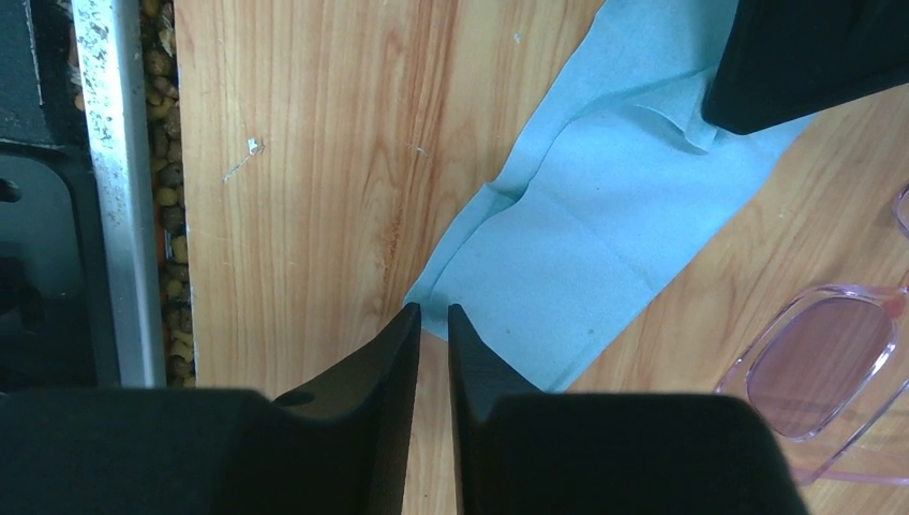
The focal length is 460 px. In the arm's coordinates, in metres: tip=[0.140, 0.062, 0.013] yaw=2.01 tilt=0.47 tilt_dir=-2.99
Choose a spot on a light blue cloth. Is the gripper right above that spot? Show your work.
Light blue cloth: pixel (623, 182)
Spot straight below the gripper: (430, 308)
Gap right in the image ≈ 0.058 m
Gap up in the image ≈ 0.043 m
Image right, in the arm's axes = (cos(yaw), sin(yaw)) = (cos(2.01), sin(2.01)) = (-0.425, 0.905)
Image up, in the arm's axes = (-sin(yaw), cos(yaw)) = (-0.905, -0.425)
Move = gap right * image right + gap up * image up = 0.058 * (-0.425, 0.905) + 0.043 * (-0.905, -0.425) = (-0.064, 0.034) m
Target = tip + move = (0.140, 0.062) + (-0.064, 0.034) = (0.076, 0.096) m
Distance to move = sqrt((-0.064)^2 + 0.034^2) = 0.072 m
Lined up (within 0.02 m)? 0.072 >= 0.02, so no
